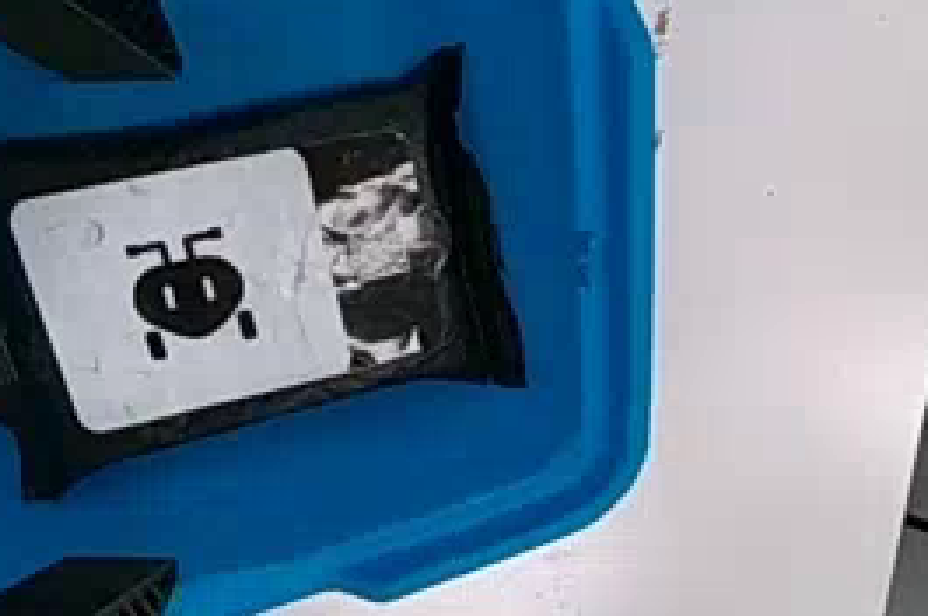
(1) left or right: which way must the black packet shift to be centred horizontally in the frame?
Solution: right
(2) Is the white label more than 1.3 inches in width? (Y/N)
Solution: Y
